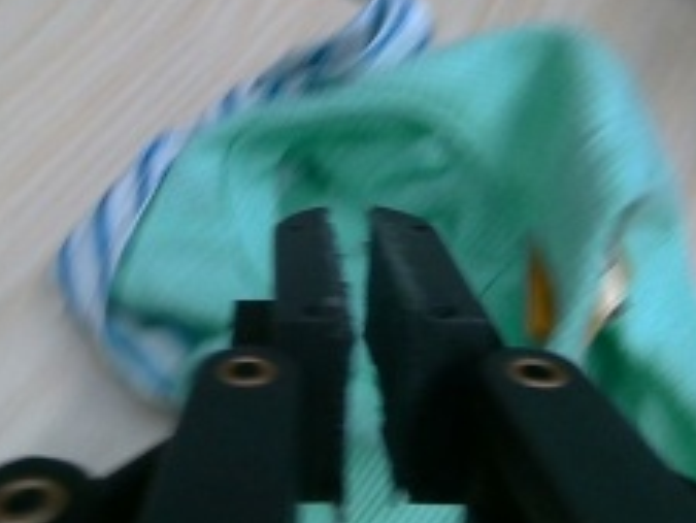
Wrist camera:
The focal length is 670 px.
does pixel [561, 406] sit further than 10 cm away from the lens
no
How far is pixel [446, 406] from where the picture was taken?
Depth: 7.8 cm.
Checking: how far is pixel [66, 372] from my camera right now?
Roughly 17.4 cm.
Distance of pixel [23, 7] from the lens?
That's 22.8 cm.
